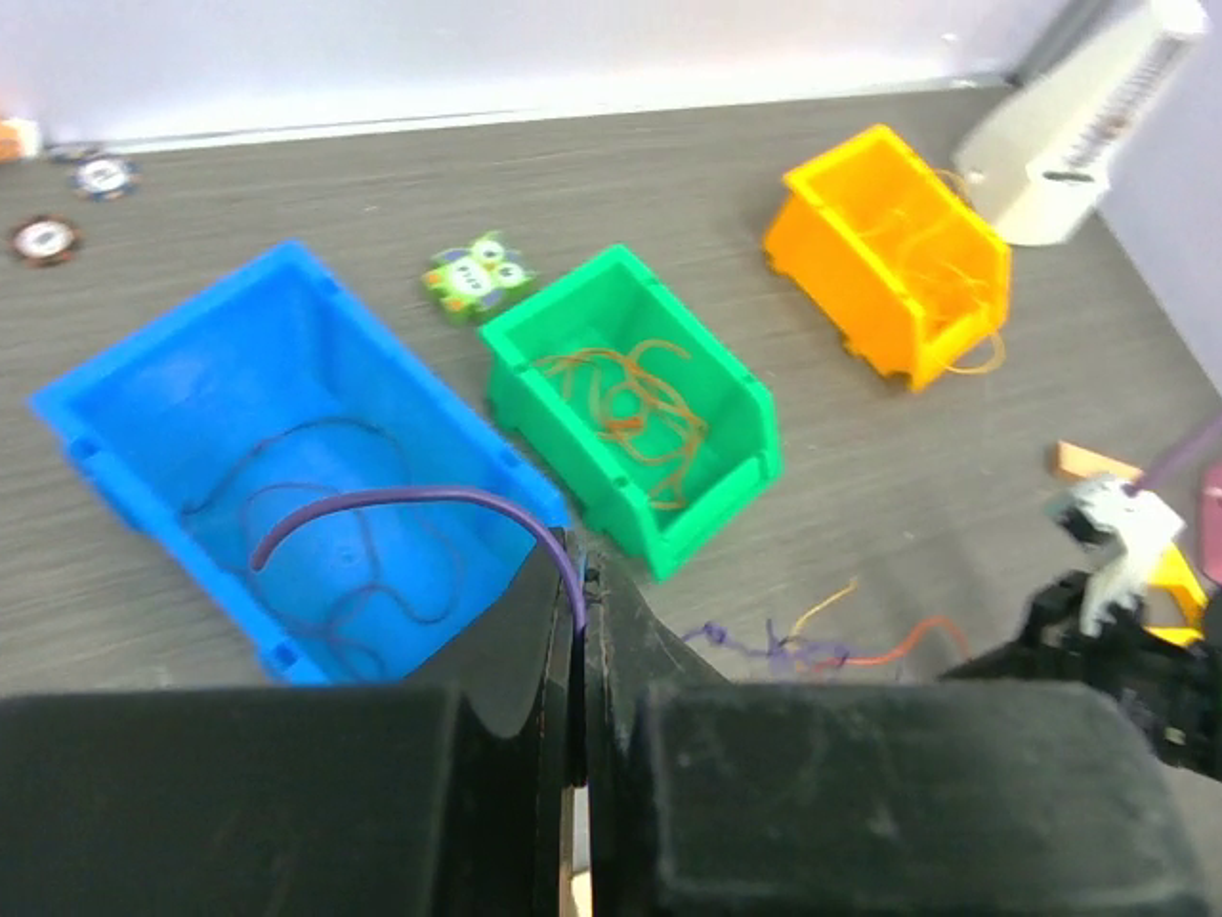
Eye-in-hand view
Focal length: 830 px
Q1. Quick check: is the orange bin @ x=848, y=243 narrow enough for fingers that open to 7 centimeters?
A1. no

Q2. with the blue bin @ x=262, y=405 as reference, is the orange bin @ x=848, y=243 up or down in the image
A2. up

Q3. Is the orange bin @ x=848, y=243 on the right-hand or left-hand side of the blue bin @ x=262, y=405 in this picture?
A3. right

